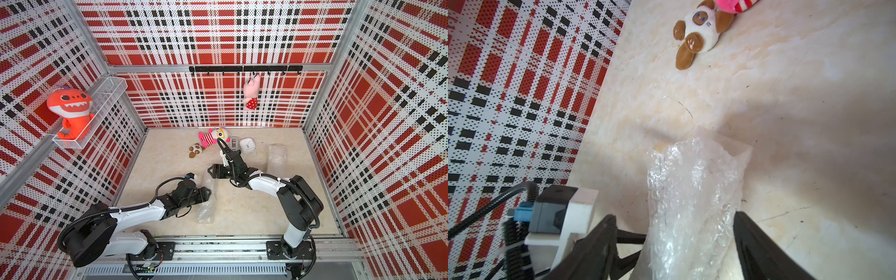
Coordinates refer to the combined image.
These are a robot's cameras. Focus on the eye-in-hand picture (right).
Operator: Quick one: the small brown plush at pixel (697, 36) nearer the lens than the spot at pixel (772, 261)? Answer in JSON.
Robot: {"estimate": false}
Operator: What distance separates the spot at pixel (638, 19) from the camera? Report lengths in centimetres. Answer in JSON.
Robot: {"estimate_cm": 48}
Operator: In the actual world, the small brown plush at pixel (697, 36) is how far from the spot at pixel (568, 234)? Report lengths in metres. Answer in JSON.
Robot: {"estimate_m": 0.28}
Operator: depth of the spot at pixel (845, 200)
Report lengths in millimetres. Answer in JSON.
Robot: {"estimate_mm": 132}
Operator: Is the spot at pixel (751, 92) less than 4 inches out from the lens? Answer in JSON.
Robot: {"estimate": false}
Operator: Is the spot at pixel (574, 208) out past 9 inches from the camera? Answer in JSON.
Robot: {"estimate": false}
